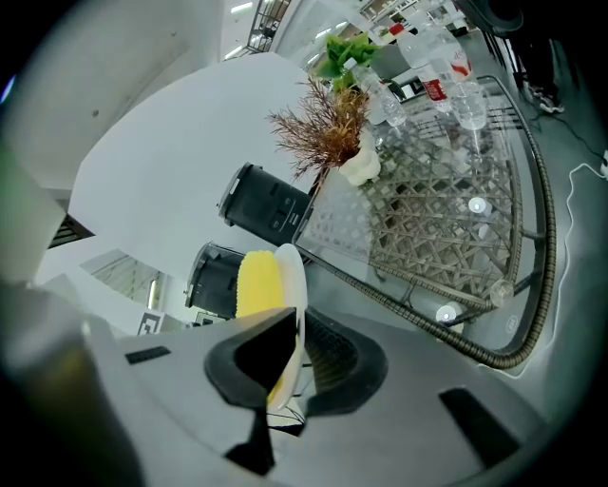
Question: Please give distance of the spot at (258, 201) from the spot at (417, 244). Measure in centimeters.
Answer: 117.4

Question: How far into the scene is the spot at (417, 244), counting from the camera? Measure in centimeters.
Answer: 20.2

Question: how far apart the spot at (294, 217) and the spot at (212, 249)
Measure in centimeters.
Answer: 80.9

Question: Find the distance between the spot at (258, 201) and the camera. Measure in centimeters.
Answer: 117.3

Question: From the camera, how far is the spot at (352, 193)? Measure in centimeters.
Answer: 39.7

Question: The spot at (294, 217) — depth? Measure in centimeters.
Answer: 130.3

Question: Of the spot at (384, 235) and the spot at (212, 249), which is a longer way from the camera?
Answer: spot at (212, 249)

Question: Depth estimate for the spot at (289, 185), please. Measure in centimeters.
Answer: 127.5

